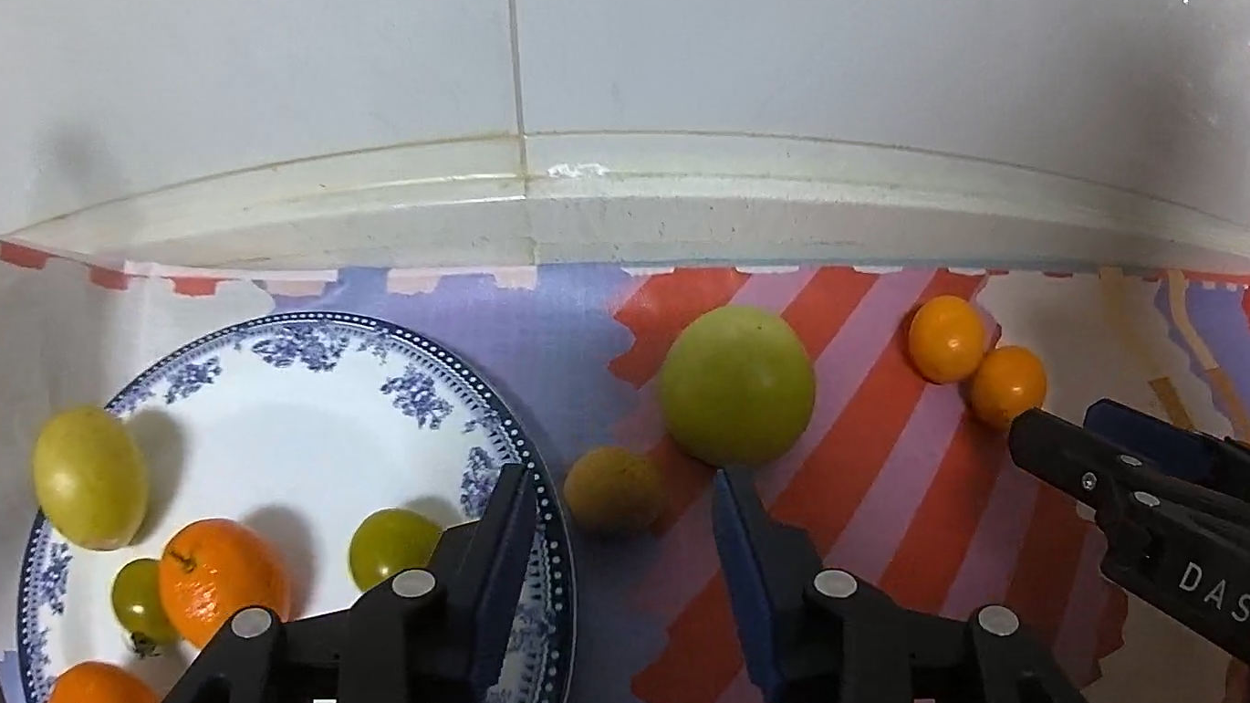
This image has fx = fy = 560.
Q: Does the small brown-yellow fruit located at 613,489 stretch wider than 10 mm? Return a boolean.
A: true
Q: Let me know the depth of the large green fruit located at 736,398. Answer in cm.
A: 15.1 cm
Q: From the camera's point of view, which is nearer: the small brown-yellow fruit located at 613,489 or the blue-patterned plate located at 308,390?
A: the small brown-yellow fruit
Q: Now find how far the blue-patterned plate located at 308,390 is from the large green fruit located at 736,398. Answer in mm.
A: 149 mm
